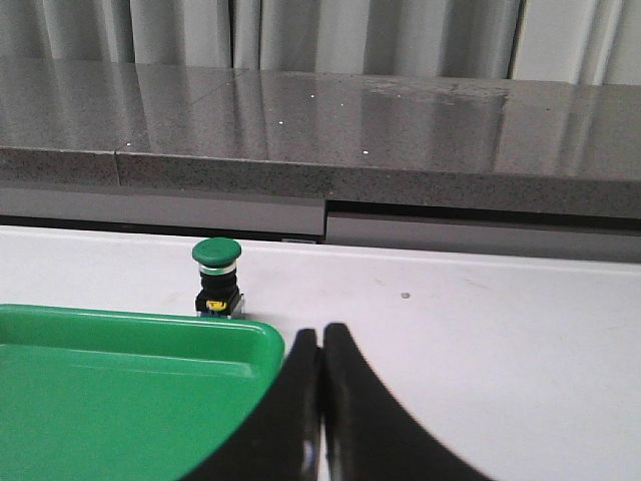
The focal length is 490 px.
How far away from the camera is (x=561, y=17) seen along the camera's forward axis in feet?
3.119

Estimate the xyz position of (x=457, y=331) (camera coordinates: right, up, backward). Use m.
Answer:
(0.120, -0.088, -0.424)

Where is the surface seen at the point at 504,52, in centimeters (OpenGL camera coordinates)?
(37.3, 35.2, -99.4)

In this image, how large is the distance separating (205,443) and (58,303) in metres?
0.219

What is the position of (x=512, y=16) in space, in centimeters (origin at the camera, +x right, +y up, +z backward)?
(37.7, 41.1, -96.3)

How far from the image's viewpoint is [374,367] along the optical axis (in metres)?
0.381

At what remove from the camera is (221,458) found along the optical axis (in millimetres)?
66

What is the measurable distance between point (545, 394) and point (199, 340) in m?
0.258

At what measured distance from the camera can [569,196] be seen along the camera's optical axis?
498mm

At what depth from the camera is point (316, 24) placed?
1.013m

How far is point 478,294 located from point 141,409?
1.027 feet

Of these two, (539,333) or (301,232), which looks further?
(301,232)

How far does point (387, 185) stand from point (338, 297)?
130 mm

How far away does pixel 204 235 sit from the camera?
577 mm

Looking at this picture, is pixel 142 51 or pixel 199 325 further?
pixel 142 51

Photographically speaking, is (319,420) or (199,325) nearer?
(319,420)

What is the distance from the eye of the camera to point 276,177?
0.518 m

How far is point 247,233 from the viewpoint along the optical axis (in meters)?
0.572

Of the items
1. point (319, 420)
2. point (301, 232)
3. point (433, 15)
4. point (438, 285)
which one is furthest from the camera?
point (433, 15)

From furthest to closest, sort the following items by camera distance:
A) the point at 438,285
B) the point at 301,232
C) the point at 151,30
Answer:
the point at 151,30, the point at 301,232, the point at 438,285

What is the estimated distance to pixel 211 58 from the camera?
104.7 cm

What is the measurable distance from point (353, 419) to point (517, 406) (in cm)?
32.1

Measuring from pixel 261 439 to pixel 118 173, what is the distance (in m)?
0.513
